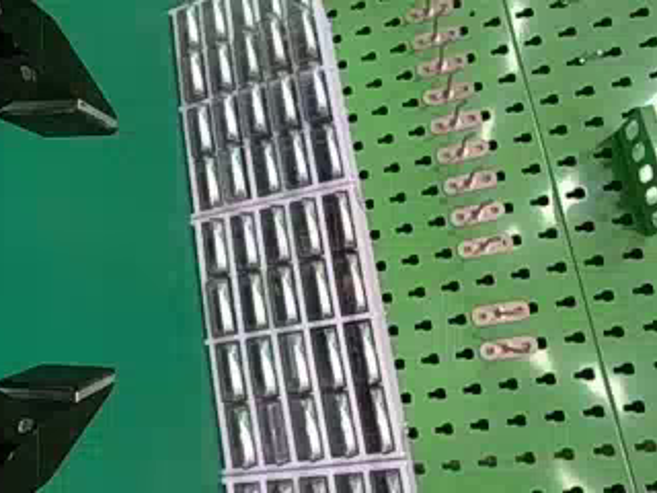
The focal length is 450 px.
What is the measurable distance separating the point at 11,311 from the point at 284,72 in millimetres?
417

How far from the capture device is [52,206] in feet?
1.162

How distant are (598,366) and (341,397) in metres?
0.364

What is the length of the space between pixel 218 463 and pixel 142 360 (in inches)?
7.41

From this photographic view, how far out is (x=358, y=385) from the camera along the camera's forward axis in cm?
51.9

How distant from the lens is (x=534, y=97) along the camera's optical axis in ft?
2.234

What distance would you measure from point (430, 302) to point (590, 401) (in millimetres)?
246

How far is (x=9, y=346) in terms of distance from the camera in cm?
29.1

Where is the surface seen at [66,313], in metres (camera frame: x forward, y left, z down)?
(0.348, 0.212, 0.054)

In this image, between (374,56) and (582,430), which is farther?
(374,56)

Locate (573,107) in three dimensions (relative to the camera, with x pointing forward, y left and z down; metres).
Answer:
(0.668, -0.362, -0.205)

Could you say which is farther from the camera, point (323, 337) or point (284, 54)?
point (284, 54)

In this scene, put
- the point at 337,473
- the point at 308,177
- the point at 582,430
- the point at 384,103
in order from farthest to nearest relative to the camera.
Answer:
the point at 384,103 > the point at 582,430 > the point at 308,177 > the point at 337,473

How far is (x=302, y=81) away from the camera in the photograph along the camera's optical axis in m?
0.570

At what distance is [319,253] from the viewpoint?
1.794ft

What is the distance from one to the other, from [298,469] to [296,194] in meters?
0.333

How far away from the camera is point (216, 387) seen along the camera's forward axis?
1.807ft

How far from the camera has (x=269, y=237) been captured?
56.3 cm

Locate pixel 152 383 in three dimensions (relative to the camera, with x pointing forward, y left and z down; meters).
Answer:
(0.444, 0.180, 0.140)

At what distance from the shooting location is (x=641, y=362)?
0.603m

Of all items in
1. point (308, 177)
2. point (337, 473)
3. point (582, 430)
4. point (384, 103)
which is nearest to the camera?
point (337, 473)

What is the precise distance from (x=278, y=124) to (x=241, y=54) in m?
0.123

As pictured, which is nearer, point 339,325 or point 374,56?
point 339,325
